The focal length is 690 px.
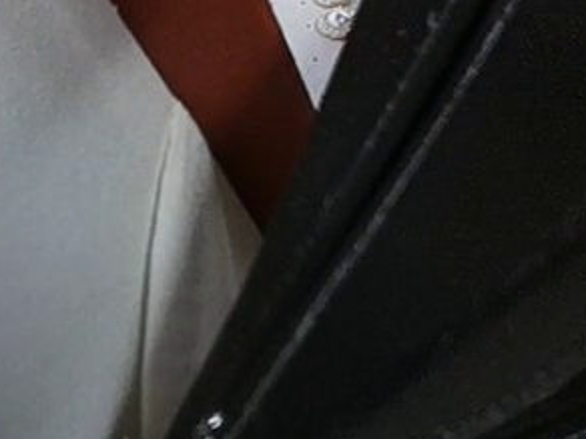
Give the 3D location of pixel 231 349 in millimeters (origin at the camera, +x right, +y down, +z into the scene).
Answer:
(-5, 12, 61)

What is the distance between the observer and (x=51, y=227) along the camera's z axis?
0.081 m

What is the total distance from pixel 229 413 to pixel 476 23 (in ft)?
0.123

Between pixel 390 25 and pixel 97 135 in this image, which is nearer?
pixel 390 25

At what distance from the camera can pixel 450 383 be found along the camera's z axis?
1.60 inches

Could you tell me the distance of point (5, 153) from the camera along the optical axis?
7.4cm

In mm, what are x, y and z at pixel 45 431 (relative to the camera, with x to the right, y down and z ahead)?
(-30, 26, 77)

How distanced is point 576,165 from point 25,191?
0.062 m

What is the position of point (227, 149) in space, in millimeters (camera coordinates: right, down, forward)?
(-11, -12, 117)

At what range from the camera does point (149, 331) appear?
0.100m

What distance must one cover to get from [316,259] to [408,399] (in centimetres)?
1.7

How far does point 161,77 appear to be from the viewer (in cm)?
10.5

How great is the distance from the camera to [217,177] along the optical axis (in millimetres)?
120

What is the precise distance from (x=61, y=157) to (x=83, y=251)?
1.3 cm

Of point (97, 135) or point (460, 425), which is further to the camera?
point (97, 135)

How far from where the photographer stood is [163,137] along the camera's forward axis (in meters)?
0.106

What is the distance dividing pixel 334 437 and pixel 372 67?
29mm

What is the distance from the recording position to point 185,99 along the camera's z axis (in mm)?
108

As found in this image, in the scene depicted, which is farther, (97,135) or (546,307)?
(97,135)

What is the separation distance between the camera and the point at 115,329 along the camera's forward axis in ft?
0.304
